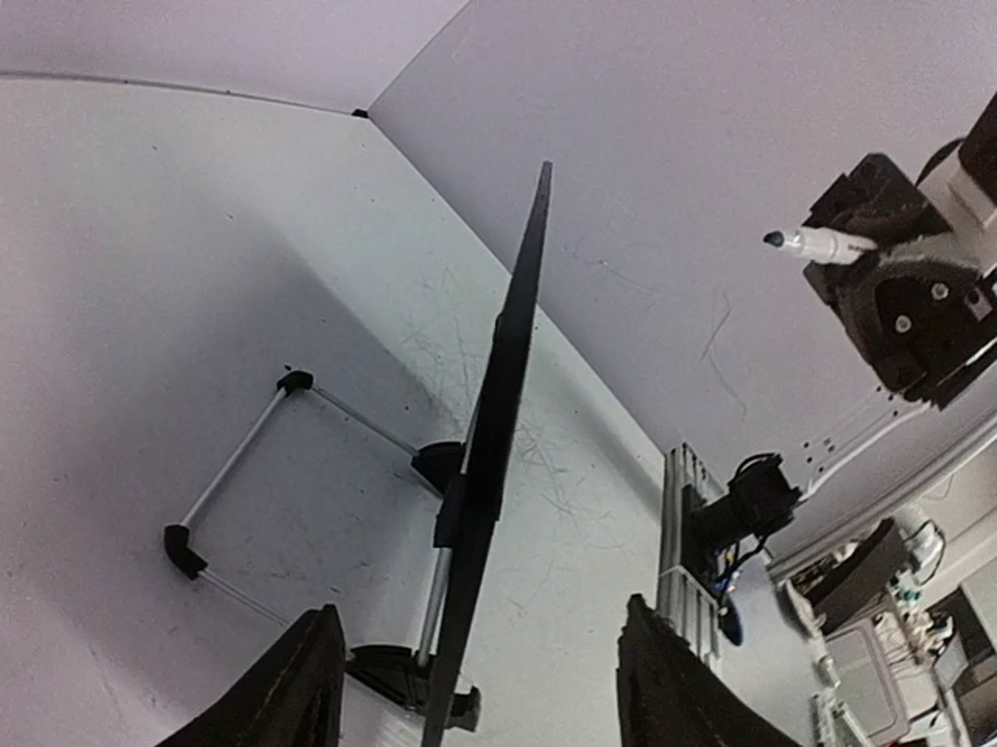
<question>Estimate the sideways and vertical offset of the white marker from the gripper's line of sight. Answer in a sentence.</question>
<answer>Centering the claw on the white marker means moving it 3.4 inches right and 2.5 inches up.</answer>
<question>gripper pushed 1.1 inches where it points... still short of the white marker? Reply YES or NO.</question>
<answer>YES</answer>
